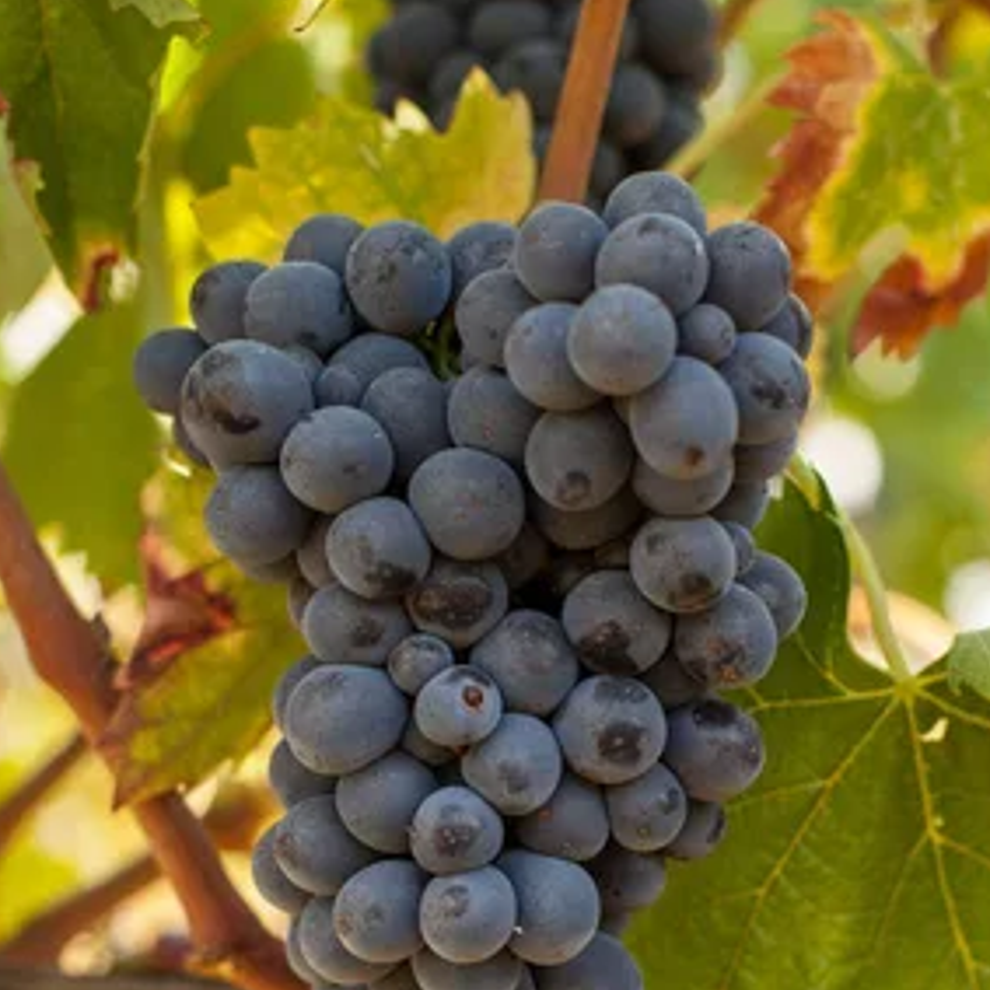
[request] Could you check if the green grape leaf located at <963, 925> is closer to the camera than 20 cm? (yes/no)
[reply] No.
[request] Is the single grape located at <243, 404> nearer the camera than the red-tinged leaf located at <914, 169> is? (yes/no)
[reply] Yes.
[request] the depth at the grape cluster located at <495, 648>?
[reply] 39.3 cm.
